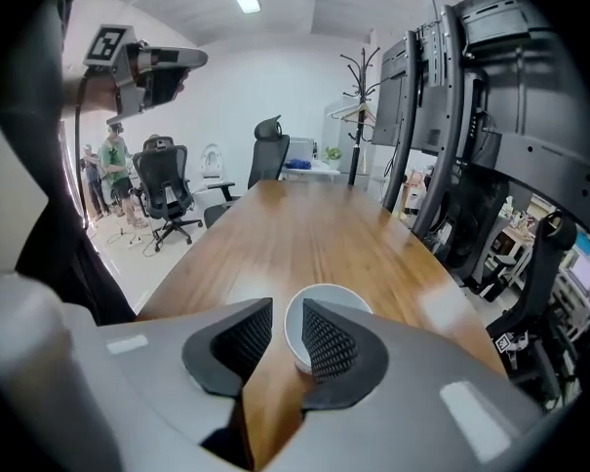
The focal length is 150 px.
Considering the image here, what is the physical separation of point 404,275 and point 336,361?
0.265 metres

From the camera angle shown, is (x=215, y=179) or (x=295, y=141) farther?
(x=215, y=179)

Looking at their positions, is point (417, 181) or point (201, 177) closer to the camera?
point (417, 181)

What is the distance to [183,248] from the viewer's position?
53.70 inches

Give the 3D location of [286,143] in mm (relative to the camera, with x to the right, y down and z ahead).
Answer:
(-52, -572, 817)

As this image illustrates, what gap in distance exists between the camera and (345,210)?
496 millimetres

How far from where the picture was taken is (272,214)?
440mm

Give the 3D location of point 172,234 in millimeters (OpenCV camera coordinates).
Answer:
(-1556, -10, 1530)

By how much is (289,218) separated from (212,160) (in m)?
2.167

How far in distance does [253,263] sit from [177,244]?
1.698m

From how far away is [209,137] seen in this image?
5.931 ft

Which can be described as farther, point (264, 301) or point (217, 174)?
point (217, 174)

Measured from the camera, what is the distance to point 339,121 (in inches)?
48.98

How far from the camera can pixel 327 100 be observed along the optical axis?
158.7 cm

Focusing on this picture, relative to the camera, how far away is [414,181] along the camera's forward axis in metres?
1.256

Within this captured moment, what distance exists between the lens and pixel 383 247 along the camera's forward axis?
0.324m

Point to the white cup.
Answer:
(336,295)

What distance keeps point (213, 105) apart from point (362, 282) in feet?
9.095
